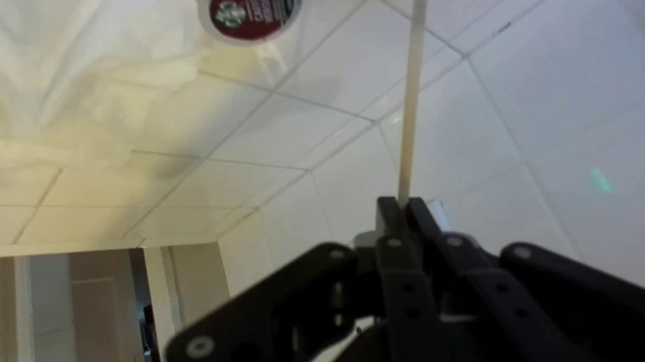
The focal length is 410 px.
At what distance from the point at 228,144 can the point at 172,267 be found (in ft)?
1.460

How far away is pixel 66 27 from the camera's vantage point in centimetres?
22.4

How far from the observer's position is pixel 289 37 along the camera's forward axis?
11.36 inches

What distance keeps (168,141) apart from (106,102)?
3.12 inches

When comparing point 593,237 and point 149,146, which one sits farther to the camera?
point 149,146

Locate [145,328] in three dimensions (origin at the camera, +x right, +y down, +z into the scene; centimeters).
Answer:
(-133.0, 110.9, 311.5)

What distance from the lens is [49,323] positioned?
4.747ft

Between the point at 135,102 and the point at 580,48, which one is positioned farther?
the point at 580,48

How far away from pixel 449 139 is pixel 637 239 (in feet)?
0.542

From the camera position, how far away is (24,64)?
9.09 inches

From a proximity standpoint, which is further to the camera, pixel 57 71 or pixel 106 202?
pixel 106 202

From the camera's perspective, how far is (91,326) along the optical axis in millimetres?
2887

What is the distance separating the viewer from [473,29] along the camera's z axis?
349 millimetres

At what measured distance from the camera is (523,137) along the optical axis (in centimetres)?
34.4

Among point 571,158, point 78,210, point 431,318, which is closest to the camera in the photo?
point 431,318

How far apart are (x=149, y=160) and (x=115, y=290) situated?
10.408ft

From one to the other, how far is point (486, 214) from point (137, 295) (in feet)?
10.953

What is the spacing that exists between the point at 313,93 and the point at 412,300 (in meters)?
0.290

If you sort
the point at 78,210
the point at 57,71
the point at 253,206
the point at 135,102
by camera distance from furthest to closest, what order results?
the point at 253,206, the point at 78,210, the point at 135,102, the point at 57,71

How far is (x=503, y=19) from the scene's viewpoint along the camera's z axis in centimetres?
34.7

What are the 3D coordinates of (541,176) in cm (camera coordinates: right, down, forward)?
(17.8, -0.4, 33.2)

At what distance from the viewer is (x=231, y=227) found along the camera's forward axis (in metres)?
0.621

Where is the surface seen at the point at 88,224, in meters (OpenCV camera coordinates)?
(-0.256, 0.047, 0.455)
